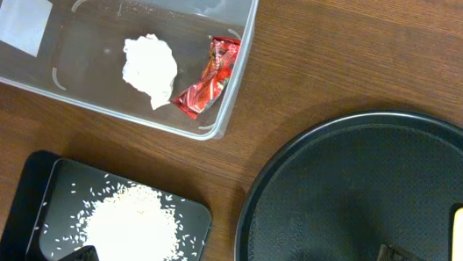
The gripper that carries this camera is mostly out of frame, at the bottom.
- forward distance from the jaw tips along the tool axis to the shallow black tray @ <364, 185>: 10 in.
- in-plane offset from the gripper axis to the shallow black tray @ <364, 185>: 6 in right and 5 in down.
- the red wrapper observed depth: 15 in.
